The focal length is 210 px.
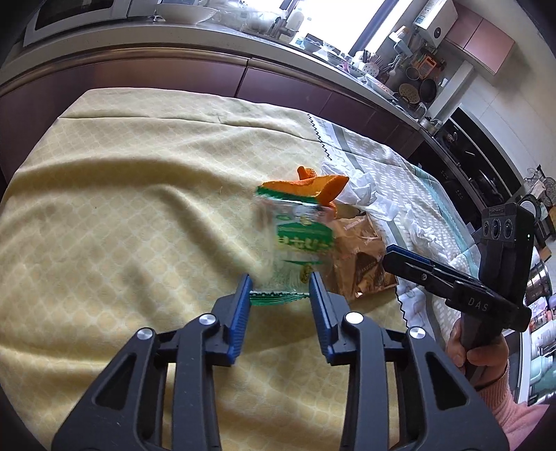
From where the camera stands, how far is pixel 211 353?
0.062m

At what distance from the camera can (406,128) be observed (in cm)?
110.8

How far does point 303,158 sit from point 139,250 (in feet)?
0.669

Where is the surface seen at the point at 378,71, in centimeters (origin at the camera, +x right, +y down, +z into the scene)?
(70.7, -110.0, 112.4)

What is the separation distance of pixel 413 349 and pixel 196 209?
0.144 meters

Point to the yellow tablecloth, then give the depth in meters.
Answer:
(139, 208), 0.122 meters

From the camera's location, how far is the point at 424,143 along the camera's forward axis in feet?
3.902

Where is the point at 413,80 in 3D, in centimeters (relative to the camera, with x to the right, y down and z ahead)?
(118.0, -128.4, 129.9)

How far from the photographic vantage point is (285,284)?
0.435 feet

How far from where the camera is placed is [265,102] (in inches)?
21.04

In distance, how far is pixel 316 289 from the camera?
0.101 m

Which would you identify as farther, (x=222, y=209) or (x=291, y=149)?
(x=291, y=149)

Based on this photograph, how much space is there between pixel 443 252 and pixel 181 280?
1.034 feet

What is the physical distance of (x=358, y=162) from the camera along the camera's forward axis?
0.322 meters

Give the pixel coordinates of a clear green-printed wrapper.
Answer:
(299, 243)

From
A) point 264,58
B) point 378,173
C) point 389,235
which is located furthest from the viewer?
point 264,58

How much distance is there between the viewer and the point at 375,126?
0.915 metres

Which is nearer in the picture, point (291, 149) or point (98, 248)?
point (98, 248)

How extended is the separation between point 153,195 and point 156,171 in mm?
20
